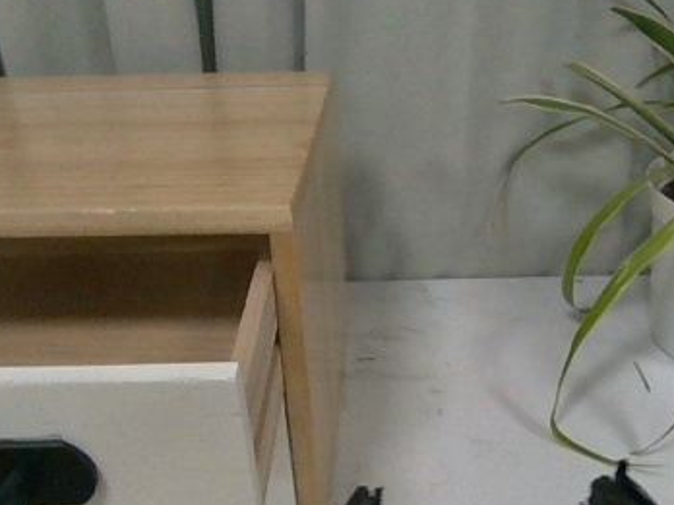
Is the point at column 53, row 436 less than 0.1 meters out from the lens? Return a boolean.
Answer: false
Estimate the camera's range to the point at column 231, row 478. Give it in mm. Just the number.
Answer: 256
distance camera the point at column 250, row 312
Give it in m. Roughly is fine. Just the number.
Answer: 0.31
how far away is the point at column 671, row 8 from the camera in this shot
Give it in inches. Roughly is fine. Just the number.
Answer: 23
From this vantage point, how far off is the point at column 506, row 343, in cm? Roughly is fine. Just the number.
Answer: 60
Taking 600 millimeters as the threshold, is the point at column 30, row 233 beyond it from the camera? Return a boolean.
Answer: false
